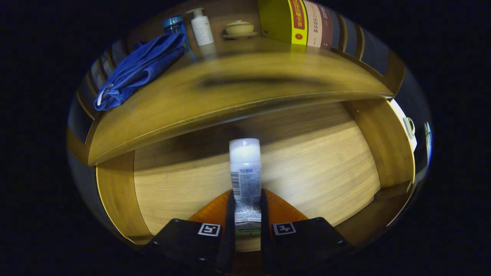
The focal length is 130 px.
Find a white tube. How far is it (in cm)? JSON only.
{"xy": [245, 172], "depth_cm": 10.7}
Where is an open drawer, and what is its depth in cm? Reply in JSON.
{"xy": [307, 161], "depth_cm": 14.5}
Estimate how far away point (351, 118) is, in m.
0.17
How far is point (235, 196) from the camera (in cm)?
11.1
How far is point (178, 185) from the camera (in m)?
0.14
